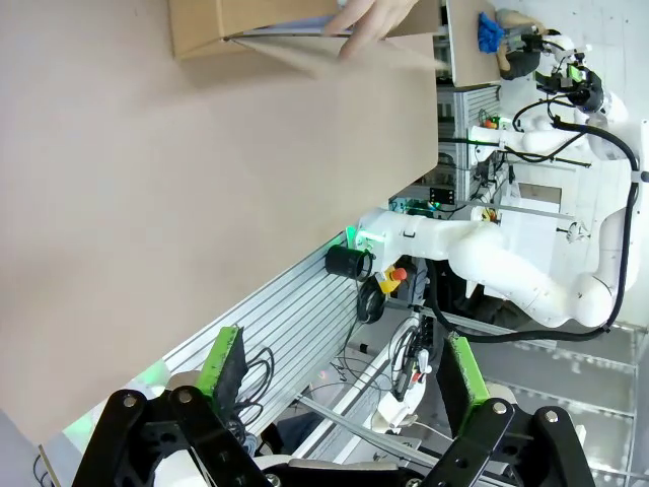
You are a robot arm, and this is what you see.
[request] i need the depth for the surface at [119, 132]
Give it in cm.
[reply] 36
[request] Camera-to-surface at [20, 360] range (cm)?
[reply] 29
[request] Could you estimate how far the surface at [568, 170] is from the camera (cm)?
[reply] 293
